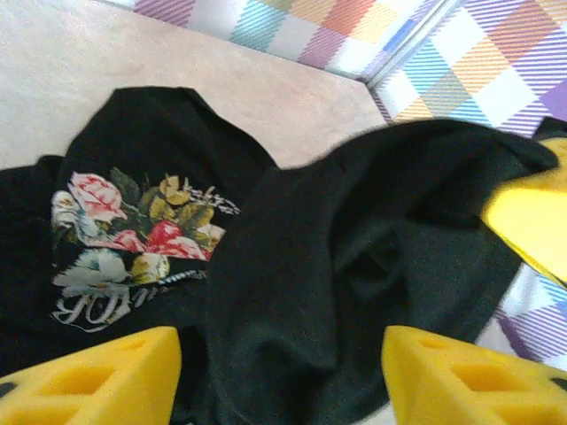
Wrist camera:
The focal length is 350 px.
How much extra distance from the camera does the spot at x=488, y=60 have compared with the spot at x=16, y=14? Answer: Looks like 30.0 cm.
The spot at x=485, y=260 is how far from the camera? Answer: About 13.5 cm from the camera.
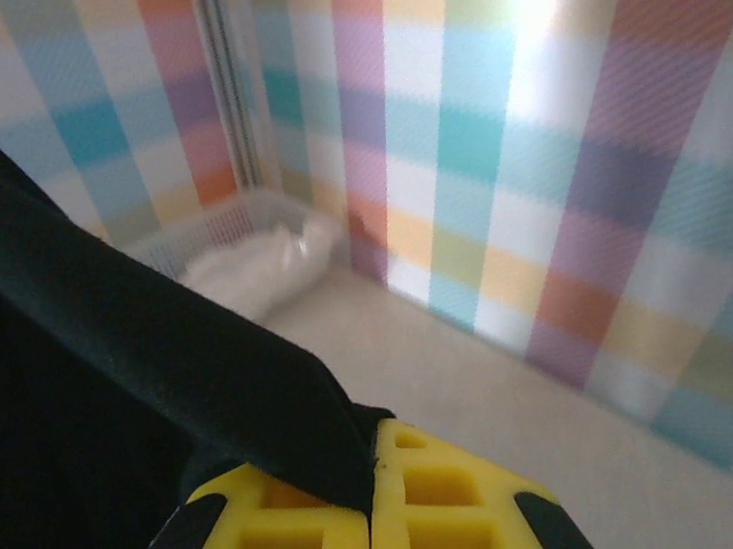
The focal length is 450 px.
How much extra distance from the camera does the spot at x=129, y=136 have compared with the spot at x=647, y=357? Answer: Looks like 18.0 cm.
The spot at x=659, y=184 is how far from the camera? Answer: About 43.3 cm from the camera.
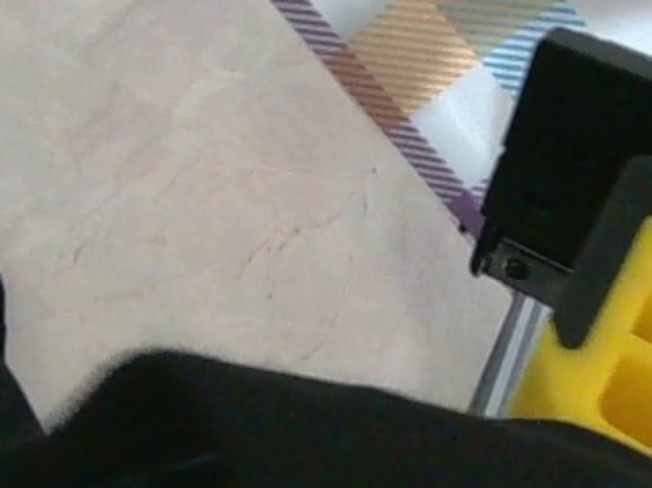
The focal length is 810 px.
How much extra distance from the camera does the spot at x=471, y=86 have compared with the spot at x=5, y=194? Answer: Looks like 29.5 cm.
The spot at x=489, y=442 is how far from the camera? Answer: About 7.6 cm from the camera.
